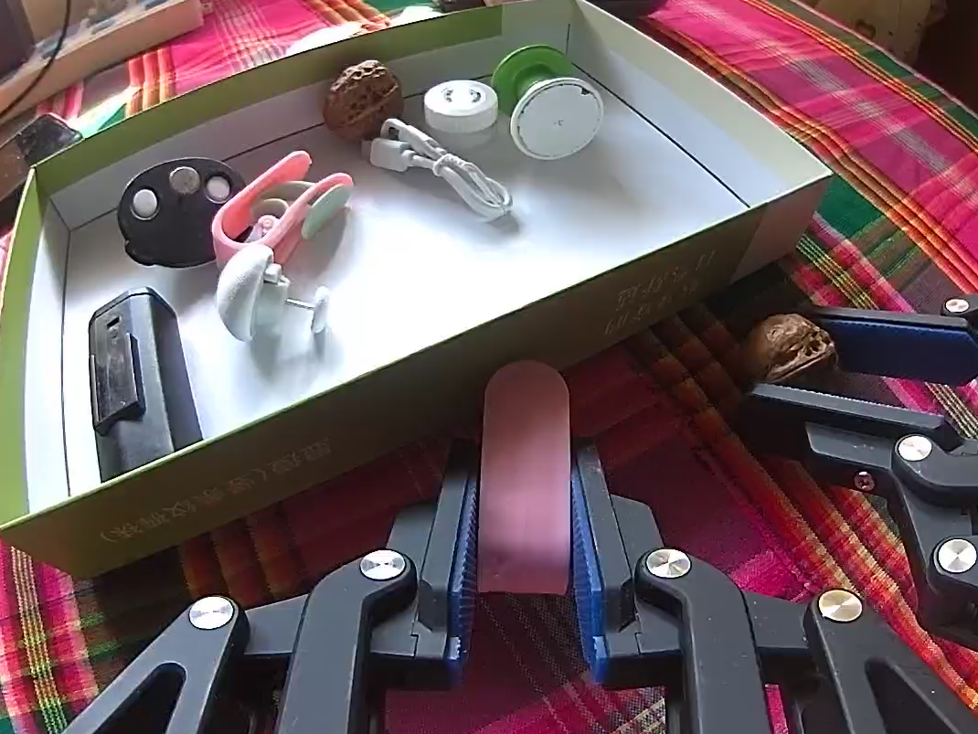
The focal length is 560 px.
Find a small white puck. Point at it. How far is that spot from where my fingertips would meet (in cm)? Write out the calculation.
Where the fingertips would meet: at (519, 459), depth ≈ 13.1 cm
Small white puck: at (462, 111), depth ≈ 18.8 cm
Ahead = object depth - fingertip depth = 18.8 - 13.1 = 5.7 cm
Right of the fingertips ≈ -2.0 cm
Down from the fingertips ≈ -10.5 cm
Straight-line distance = √(ahead² + right² + down²) = √(5.7² + (-2.0)² + (-10.5)²) = 12.1 cm
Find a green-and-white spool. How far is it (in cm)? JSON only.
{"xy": [548, 102], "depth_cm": 18.1}
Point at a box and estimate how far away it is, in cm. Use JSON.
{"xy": [356, 414], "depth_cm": 10.9}
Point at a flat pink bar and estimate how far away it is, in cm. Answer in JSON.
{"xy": [526, 469], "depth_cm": 10.6}
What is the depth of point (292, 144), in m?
0.203
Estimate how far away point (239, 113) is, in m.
0.187
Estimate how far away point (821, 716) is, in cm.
5.1
